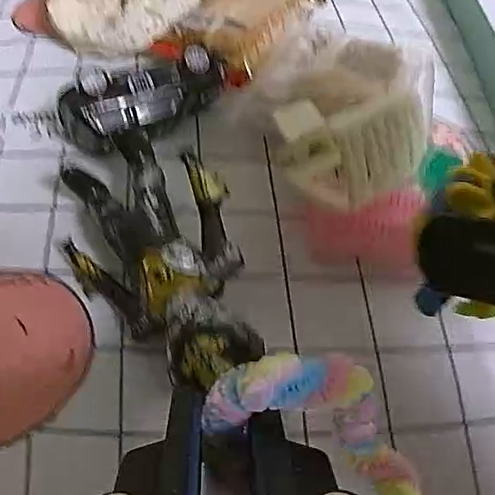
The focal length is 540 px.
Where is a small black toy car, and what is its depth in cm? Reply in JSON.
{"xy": [108, 104], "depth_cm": 19.6}
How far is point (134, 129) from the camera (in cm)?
20.1
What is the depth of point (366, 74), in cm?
22.3
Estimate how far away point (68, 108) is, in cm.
20.0
